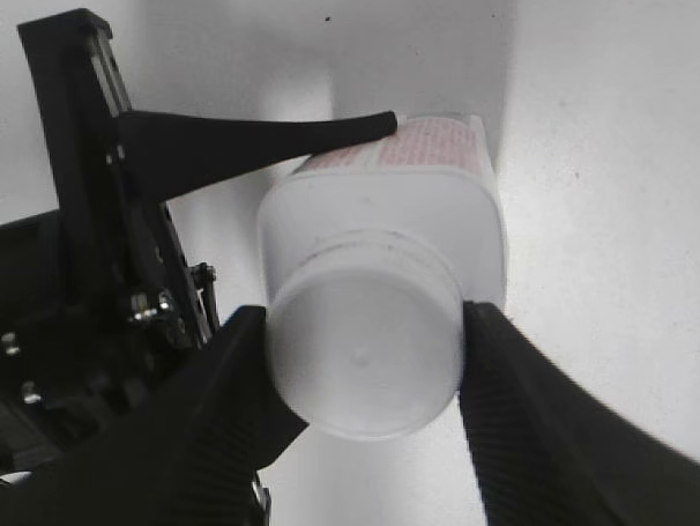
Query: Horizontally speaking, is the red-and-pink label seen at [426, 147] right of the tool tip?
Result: Yes.
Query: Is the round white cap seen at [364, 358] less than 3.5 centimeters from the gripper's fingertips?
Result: Yes.
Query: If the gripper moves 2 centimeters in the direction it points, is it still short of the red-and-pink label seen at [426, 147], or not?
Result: Yes.
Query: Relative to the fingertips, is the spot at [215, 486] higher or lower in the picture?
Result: Lower.
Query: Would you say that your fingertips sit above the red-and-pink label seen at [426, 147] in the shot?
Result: No.
